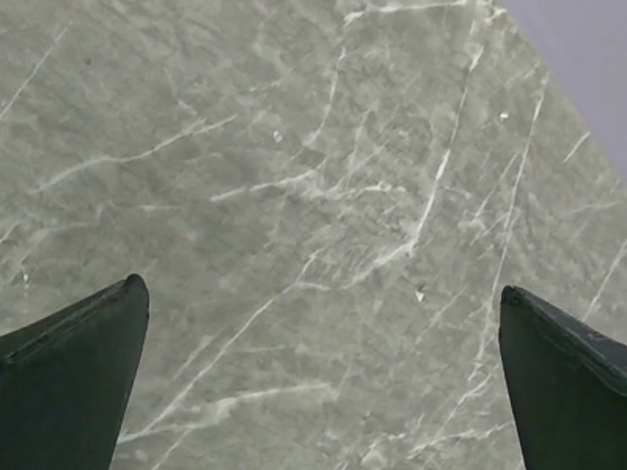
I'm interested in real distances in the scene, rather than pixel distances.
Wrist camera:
Query: Between the point at x=417, y=211 and the point at x=480, y=439, how far is it? Round it. Use a full sentence.
Result: The distance from the point at x=480, y=439 to the point at x=417, y=211 is 21 cm.
Query: Depth comparison between the point at x=101, y=461 and the point at x=480, y=439: which is farther? Use a full sentence.
Result: When the point at x=101, y=461 and the point at x=480, y=439 are compared by camera distance, the farther is the point at x=480, y=439.
Query: So is the point at x=44, y=120 further from the camera than 50 cm, would you say?
Result: No.
